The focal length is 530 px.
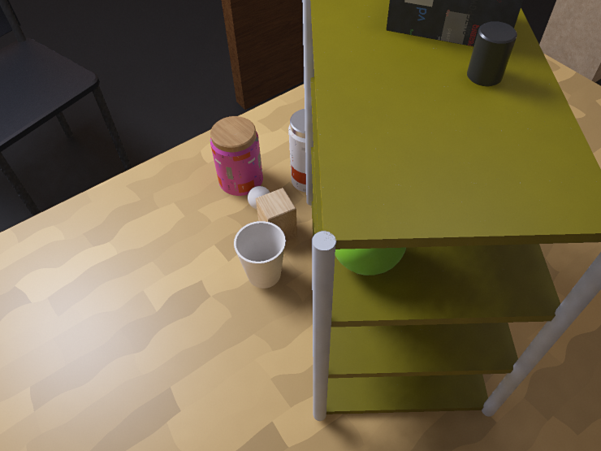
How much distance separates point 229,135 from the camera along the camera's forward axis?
0.898m

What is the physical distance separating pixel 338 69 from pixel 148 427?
1.783ft

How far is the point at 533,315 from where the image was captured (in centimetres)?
51.1

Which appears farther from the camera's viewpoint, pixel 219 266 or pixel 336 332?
pixel 219 266

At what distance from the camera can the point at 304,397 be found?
29.66 inches

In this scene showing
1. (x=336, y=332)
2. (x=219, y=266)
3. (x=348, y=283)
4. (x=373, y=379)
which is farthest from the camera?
(x=219, y=266)

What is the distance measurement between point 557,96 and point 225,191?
0.620m

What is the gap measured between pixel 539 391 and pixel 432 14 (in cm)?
54.3

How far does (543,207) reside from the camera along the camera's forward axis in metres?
0.418

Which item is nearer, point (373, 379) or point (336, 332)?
point (336, 332)

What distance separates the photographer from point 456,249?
0.560m

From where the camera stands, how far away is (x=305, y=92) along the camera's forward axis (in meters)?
0.765

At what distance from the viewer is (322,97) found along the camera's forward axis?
0.505 m

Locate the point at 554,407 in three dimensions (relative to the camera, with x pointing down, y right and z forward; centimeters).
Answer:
(25.6, 35.7, 73.7)

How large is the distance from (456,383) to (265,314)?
0.994 ft

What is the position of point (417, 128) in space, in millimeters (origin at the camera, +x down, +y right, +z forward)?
(-88, 106, 476)

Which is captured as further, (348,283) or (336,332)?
(336,332)

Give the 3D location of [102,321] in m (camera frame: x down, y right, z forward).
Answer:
(0.152, -0.313, 0.834)

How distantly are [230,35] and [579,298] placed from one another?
6.085 feet

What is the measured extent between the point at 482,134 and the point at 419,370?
0.295m

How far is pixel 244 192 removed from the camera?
3.184 ft

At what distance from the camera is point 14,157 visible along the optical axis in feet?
7.126

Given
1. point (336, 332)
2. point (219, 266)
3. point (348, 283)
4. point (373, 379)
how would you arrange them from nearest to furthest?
point (348, 283) < point (336, 332) < point (373, 379) < point (219, 266)
